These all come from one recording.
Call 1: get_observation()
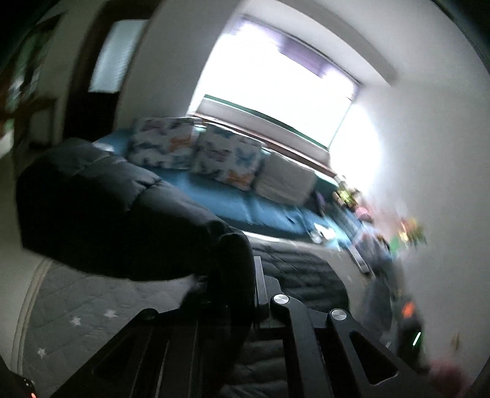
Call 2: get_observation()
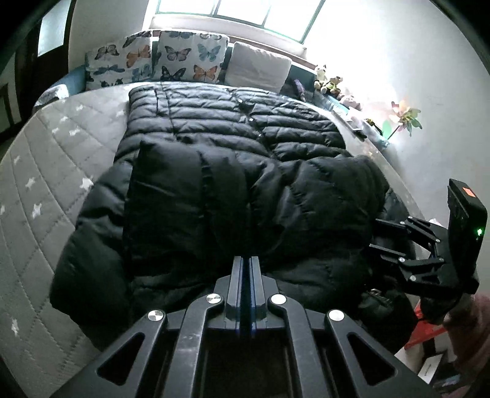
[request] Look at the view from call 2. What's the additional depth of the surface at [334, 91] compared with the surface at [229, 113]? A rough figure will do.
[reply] around 1.6m
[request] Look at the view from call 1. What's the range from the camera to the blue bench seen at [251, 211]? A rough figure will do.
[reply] around 1.7m
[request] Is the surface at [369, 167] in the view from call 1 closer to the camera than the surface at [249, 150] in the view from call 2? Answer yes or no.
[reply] no
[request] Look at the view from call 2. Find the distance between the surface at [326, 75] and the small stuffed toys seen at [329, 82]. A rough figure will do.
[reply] around 0.2m
